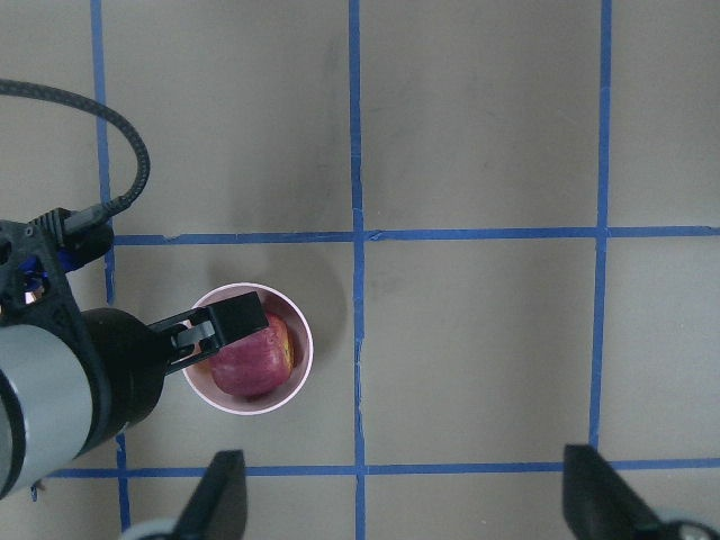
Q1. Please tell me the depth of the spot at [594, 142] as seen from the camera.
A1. Depth: 19.6 inches.

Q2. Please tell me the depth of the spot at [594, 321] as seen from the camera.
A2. Depth: 20.3 inches.

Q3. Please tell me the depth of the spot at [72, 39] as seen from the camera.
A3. Depth: 19.2 inches.

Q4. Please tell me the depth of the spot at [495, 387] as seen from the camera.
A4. Depth: 20.6 inches.

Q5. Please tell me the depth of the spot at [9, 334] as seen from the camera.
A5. Depth: 9.2 inches.

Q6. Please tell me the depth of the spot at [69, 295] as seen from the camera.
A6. Depth: 10.3 inches.

